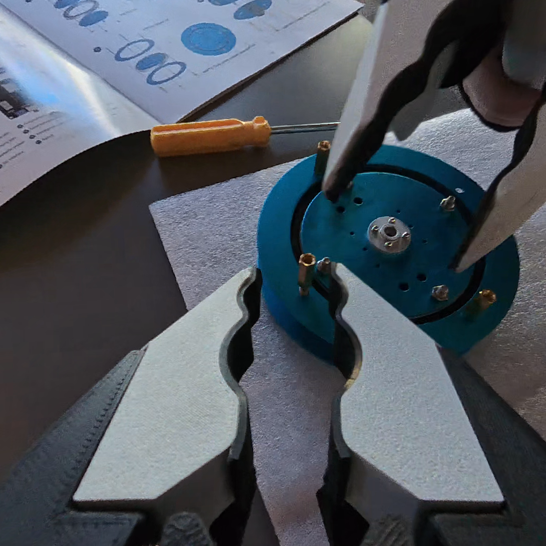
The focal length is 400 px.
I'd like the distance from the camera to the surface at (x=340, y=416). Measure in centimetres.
7.5
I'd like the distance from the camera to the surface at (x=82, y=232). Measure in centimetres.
22.3
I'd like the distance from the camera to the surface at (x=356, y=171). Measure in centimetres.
14.1
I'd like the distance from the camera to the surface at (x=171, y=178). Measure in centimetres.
24.5
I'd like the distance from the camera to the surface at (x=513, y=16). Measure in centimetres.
15.9
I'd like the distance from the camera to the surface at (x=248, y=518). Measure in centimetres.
14.6
